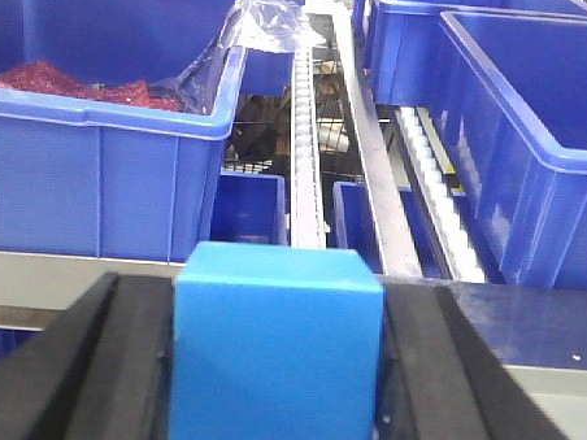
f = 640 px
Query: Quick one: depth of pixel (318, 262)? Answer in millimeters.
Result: It's 111 millimetres away.
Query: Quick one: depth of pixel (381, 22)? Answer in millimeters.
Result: It's 915 millimetres away.
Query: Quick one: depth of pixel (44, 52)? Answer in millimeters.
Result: It's 891 millimetres away.
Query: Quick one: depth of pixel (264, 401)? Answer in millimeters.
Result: It's 108 millimetres away.
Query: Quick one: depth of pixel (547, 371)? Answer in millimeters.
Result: It's 477 millimetres away.
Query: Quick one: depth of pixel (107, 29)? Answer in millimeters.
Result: It's 876 millimetres away.
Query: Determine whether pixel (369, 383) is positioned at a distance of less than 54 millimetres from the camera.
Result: no
